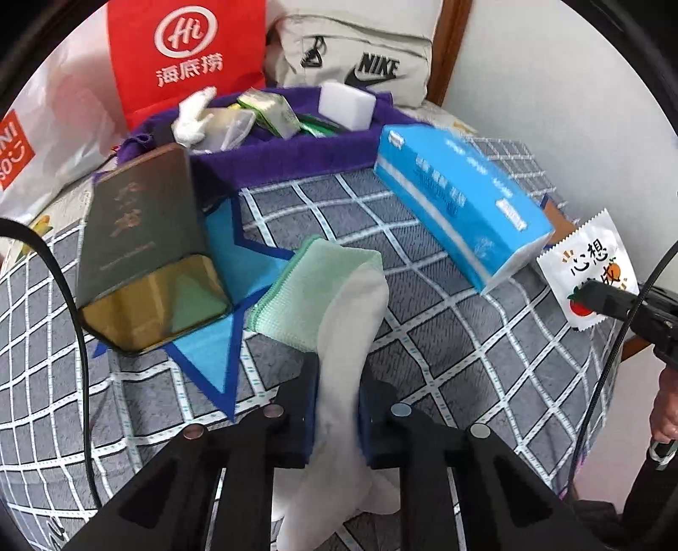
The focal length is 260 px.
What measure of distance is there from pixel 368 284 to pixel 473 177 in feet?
0.414

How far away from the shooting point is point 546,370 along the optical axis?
148 mm

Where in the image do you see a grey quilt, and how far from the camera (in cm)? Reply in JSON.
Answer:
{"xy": [423, 330], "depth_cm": 15.1}

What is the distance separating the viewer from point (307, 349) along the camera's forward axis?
12.3cm

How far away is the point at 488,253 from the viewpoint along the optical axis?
0.151 meters

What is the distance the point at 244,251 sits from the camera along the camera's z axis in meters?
0.170

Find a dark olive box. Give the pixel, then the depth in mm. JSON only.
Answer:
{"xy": [144, 250], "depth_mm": 91}

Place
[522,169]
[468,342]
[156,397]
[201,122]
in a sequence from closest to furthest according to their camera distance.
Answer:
1. [156,397]
2. [468,342]
3. [201,122]
4. [522,169]

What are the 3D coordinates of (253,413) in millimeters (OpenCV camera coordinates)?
(-27, 39, 76)

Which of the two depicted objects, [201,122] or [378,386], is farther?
[201,122]

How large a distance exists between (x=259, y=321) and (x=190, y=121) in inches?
8.77

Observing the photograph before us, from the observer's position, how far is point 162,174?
119mm

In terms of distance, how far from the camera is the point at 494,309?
0.168m

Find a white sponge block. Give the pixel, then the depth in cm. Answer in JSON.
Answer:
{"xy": [345, 106], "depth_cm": 26.5}

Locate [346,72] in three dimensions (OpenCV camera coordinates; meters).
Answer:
(0.019, -0.354, 0.303)

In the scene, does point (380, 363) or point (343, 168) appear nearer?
point (380, 363)

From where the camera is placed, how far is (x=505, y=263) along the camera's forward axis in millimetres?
142

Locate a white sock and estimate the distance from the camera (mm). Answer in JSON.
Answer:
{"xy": [351, 322], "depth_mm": 116}

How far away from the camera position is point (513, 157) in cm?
33.0

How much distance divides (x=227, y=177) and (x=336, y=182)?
0.320ft

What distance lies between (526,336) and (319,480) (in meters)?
0.181

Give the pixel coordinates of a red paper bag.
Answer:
[186,55]

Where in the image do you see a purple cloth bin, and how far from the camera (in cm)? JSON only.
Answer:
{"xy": [296, 157], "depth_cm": 19.9}
